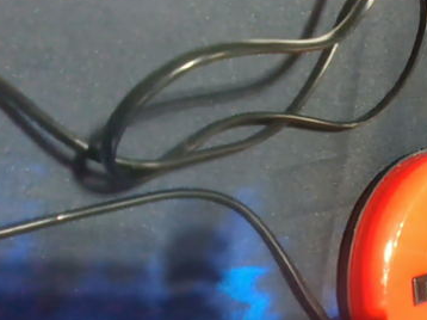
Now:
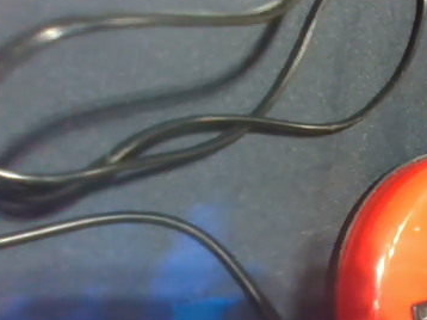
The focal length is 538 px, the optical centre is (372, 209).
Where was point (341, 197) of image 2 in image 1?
[353, 184]
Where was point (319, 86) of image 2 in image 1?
[340, 88]
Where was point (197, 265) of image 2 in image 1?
[240, 239]
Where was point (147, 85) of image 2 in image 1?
[206, 82]
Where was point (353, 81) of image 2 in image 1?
[367, 85]
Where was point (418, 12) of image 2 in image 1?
[420, 27]
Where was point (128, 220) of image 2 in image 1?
[188, 198]
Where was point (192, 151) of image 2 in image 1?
[247, 142]
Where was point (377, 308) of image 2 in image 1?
[385, 279]
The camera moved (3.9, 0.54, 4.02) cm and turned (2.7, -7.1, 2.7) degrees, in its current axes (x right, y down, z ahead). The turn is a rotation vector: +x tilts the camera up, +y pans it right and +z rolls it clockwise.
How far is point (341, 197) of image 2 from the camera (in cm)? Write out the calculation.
Same point in image 1: (353, 184)
Lens distortion: small
Without the rotation = (353, 184) rotated by (-2.7, 7.1, -2.7) degrees = (419, 209)
Shift in x = 419 - 341 = 78 px
Pixels from centre = 419 - 372 = 47 px
Depth = (focal length * move right - pixels from centre * move ahead) / shift = (538 * 3.9 - 47 * 4.02) / 78 = (2098.2 - 188.94) / 78 = 1909.26 / 78 = 24.5 cm
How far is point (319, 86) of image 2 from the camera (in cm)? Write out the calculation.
Same point in image 1: (340, 88)
Lens distortion: small
Without the rotation = (340, 88) rotated by (-2.7, 7.1, -2.7) degrees = (402, 114)
Shift in x = 402 - 319 = 83 px
Pixels from centre = 402 - 372 = 30 px
Depth = (focal length * move right - pixels from centre * move ahead) / shift = (538 * 3.9 - 30 * 4.02) / 83 = (2098.2 - 120.6) / 83 = 1977.6 / 83 = 23.8 cm
